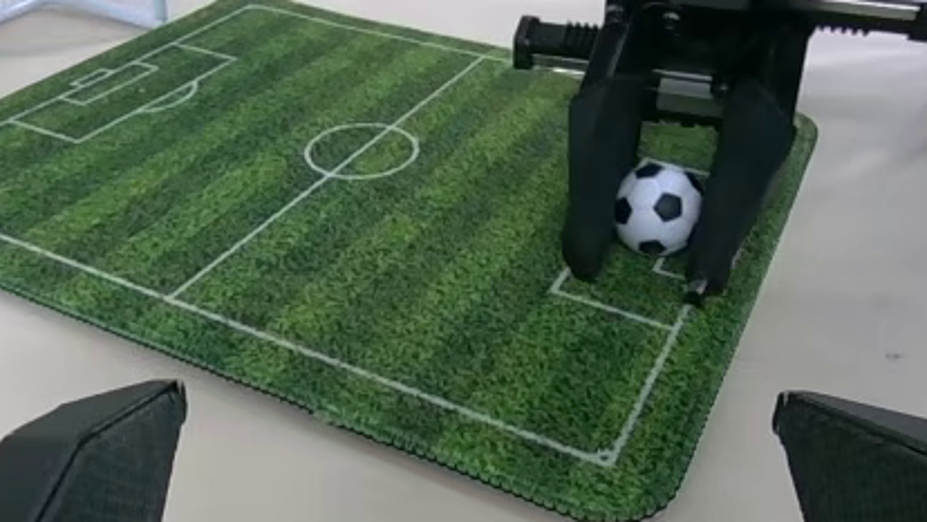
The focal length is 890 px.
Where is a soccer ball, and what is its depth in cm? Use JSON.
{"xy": [659, 200], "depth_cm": 21.1}
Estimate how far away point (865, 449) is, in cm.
8.5
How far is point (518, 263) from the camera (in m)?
0.22
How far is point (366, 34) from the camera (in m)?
0.34
